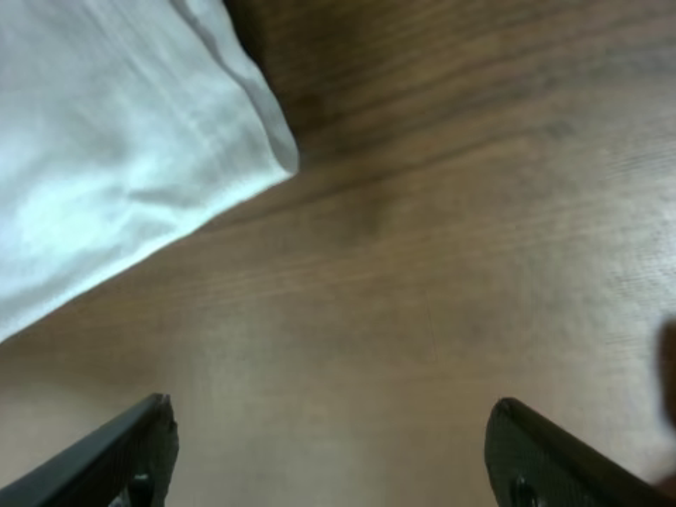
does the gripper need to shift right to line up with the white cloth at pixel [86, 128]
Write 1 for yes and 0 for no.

0

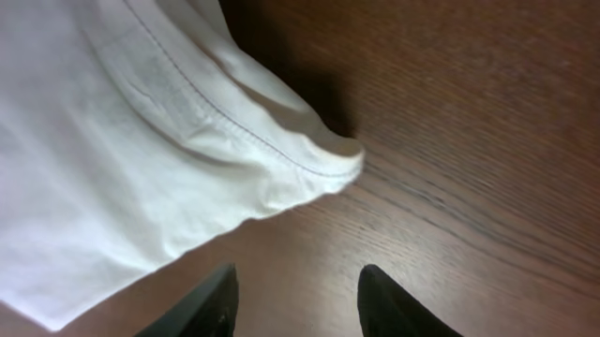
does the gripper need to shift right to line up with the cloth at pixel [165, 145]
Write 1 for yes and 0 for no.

0

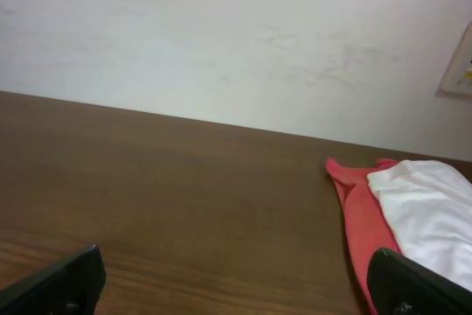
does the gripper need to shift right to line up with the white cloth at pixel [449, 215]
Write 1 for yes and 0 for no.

1

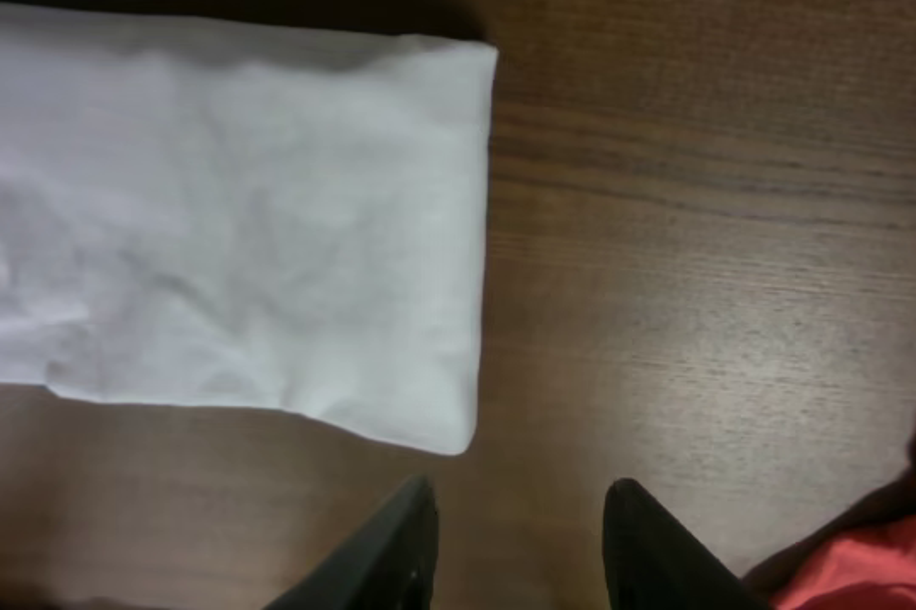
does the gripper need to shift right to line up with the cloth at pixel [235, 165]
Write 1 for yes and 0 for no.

0

